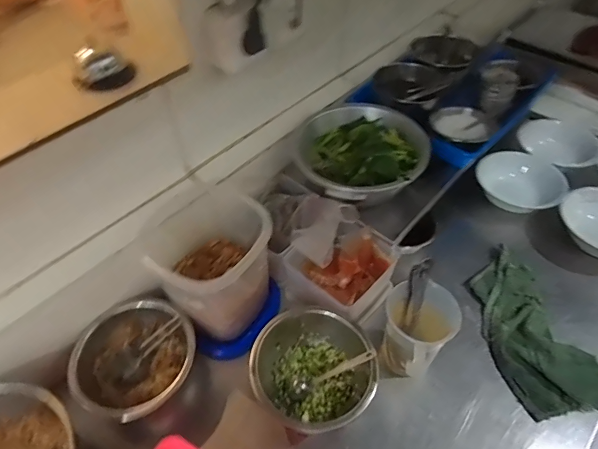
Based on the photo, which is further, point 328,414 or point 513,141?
point 513,141

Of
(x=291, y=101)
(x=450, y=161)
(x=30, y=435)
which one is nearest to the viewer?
(x=30, y=435)

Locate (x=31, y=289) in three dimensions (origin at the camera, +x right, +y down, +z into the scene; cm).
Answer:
(-37.6, 9.2, 57.1)

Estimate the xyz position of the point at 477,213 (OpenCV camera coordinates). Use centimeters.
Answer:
(34.3, -2.1, 81.8)

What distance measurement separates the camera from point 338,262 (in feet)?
2.154

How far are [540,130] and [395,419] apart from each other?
0.715 m

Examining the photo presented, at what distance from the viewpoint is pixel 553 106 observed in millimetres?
1063

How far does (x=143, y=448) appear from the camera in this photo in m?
0.621

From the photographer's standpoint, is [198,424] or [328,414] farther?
[198,424]

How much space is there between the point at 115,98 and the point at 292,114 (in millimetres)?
310

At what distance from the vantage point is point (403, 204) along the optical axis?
2.581ft

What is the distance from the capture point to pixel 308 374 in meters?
0.621

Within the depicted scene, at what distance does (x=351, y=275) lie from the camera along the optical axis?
66.1 centimetres

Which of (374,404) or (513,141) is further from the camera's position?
(513,141)

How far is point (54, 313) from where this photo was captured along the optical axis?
567 mm

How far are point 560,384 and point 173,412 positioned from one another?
1.860 ft

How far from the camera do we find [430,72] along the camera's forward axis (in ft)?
2.779

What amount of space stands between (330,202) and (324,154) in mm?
118

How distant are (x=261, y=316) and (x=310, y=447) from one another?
0.195m

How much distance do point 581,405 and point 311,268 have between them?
1.371 feet

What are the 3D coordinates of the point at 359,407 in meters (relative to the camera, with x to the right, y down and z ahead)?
(0.077, 0.237, 0.545)

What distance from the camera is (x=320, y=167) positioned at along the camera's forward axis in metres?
0.751

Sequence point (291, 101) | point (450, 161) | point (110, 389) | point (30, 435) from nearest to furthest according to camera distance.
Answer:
point (30, 435)
point (110, 389)
point (450, 161)
point (291, 101)
